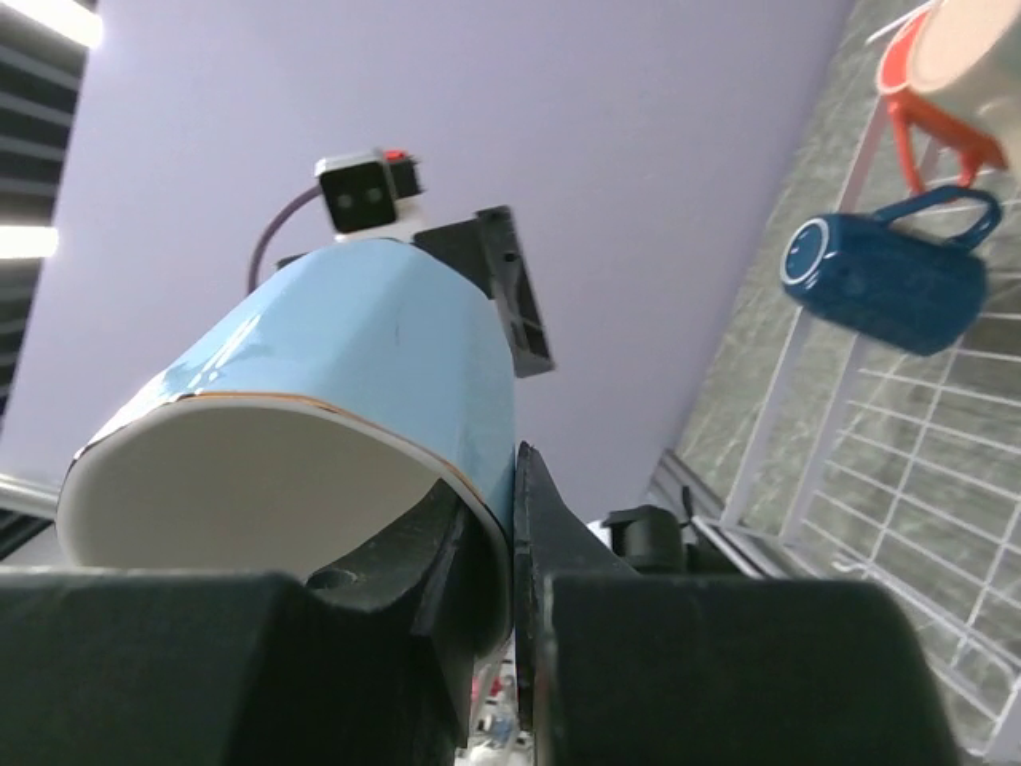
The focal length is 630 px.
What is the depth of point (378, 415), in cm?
10.1
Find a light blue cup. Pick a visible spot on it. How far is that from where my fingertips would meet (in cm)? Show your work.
Where the fingertips would meet: pixel (501, 457), depth ≈ 14.9 cm
Light blue cup: pixel (353, 386), depth ≈ 10.3 cm
Ahead = object depth - fingertip depth = 10.3 - 14.9 = -4.6 cm
Right of the fingertips ≈ -2.3 cm
Down from the fingertips ≈ -1.7 cm
Distance = √(ahead² + right² + down²) = √((-4.6)² + (-2.3)² + (-1.7)²) = 5.4 cm
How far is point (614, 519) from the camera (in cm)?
62.8
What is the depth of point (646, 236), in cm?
83.7
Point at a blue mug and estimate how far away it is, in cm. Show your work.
Pixel: (902, 288)
Opposite edges: (872, 337), (899, 203)
Size in the image = √((899 - 872)² + (337 - 203)²) = 137 px
Actual size ≈ 9.0 cm
Distance = focal length · actual size / size in the image = 630 · 9.0 / 137 = 41.4 cm
